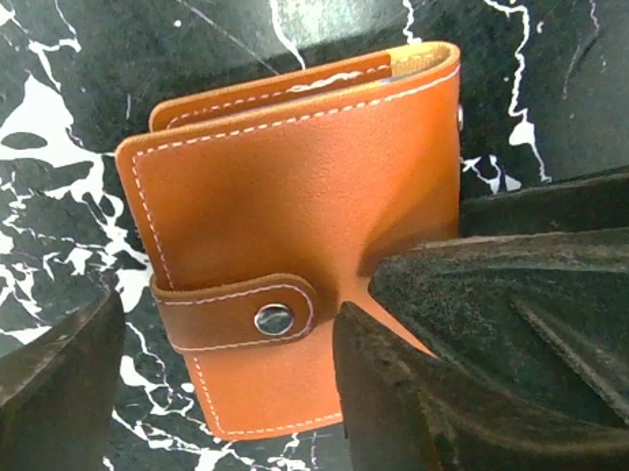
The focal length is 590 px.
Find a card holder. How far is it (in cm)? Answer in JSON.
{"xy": [289, 173], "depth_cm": 12.8}
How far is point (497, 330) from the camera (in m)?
0.118
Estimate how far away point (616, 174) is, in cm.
13.1
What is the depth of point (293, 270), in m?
0.141
